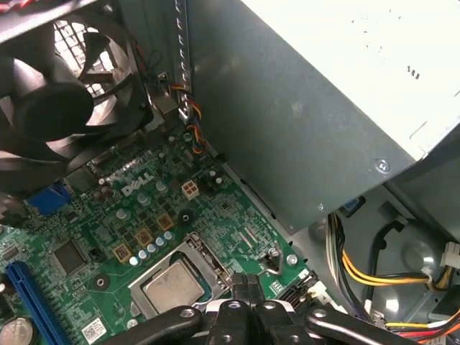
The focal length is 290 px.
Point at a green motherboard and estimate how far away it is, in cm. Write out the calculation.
Position in the image: (90, 226)
Edge pixels: (33, 276), (238, 187)
Size in pixels = √((238 - 33)² + (276 - 187)²) = 223 px
Actual size ≈ 16.2 cm
Depth = focal length · actual size / size in pixels = 290 · 16.2 / 223 = 21.1 cm
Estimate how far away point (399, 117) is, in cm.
9.8
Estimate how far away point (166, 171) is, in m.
0.233
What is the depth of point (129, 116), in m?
0.177
